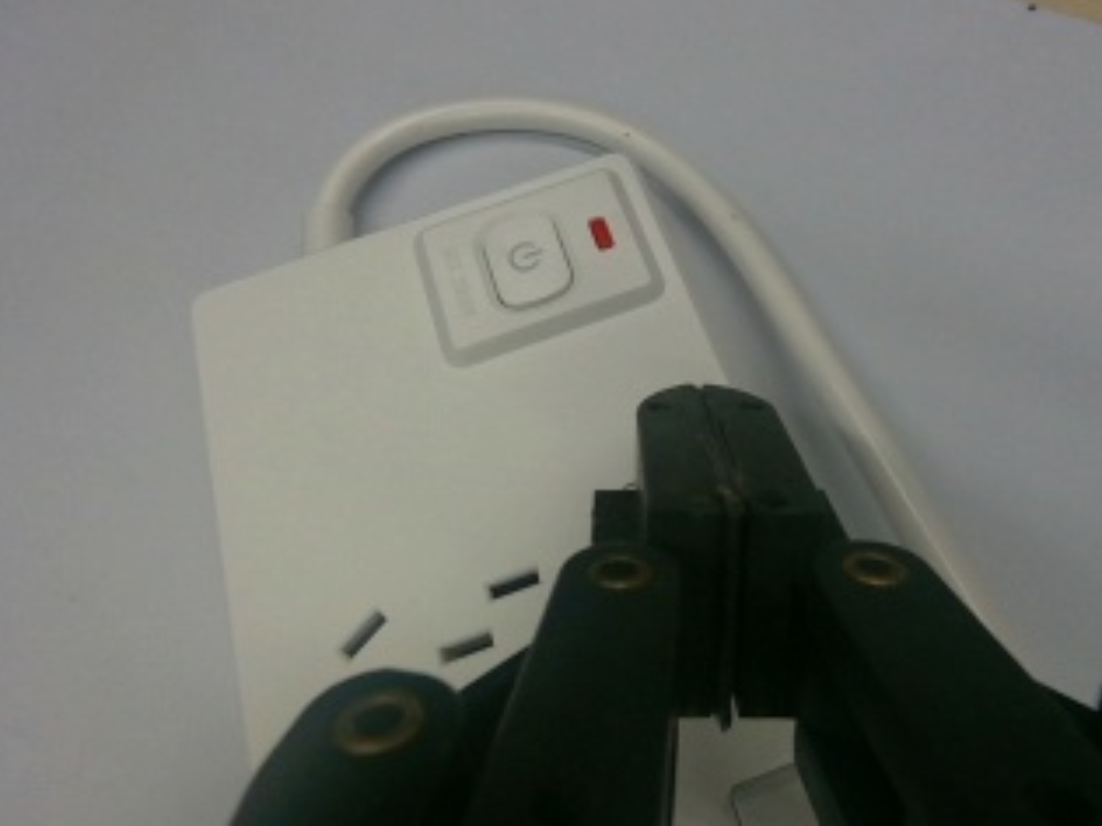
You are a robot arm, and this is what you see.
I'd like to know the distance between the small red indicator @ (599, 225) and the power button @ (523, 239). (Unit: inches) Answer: 0.5 inches
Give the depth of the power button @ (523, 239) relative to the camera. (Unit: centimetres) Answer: 13.1 centimetres
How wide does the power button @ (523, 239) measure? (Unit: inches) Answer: 0.5 inches
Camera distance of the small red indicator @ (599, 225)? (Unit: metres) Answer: 0.132 metres
